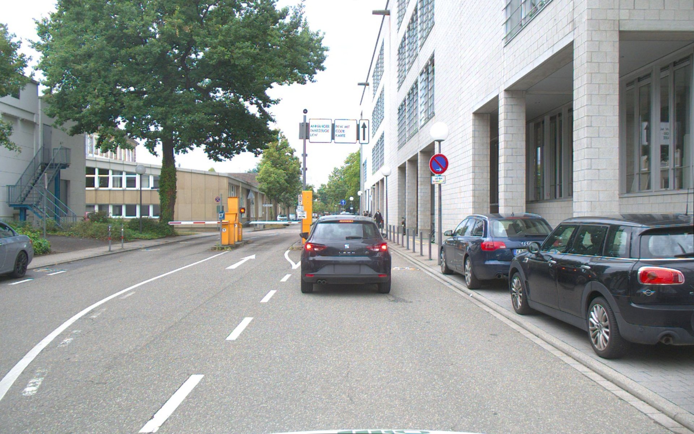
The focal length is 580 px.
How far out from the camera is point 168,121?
3131 centimetres

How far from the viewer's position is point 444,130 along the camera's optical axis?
25.9 m

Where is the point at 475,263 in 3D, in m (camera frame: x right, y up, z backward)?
(2.37, -0.93, -11.27)

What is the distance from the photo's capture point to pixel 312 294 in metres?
10.7

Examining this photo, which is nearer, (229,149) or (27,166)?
(27,166)

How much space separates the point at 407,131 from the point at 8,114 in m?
23.2

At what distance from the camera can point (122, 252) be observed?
23572mm

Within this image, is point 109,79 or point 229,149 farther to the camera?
point 229,149

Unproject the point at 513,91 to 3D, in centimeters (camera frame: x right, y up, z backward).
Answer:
(468, 337, -1696)

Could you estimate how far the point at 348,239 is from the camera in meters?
10.5

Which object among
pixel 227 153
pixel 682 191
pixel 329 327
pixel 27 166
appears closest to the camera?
pixel 329 327

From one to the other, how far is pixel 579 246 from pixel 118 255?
1962 centimetres

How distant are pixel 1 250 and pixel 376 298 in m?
8.81

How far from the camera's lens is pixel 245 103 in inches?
1682

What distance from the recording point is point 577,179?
39.2ft

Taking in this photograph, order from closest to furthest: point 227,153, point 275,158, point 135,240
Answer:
point 135,240 < point 227,153 < point 275,158

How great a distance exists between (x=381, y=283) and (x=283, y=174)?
5807cm

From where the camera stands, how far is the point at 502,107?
17066 millimetres

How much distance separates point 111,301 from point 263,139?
2755 centimetres

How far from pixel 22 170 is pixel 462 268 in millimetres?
29203

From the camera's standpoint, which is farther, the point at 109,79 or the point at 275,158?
the point at 275,158

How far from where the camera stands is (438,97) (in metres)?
27.2

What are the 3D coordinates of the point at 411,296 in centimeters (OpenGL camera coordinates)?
(111, -148, -1096)
